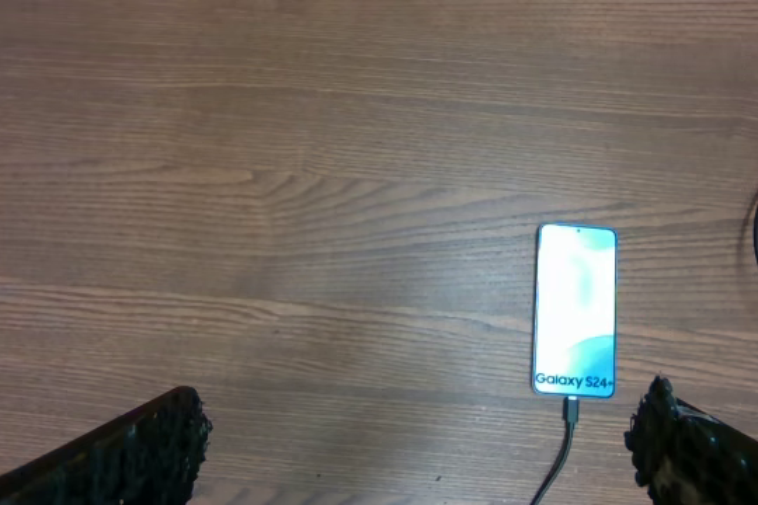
sideways move needed to align with the phone at (574, 324)?
=> 13.5 centimeters right
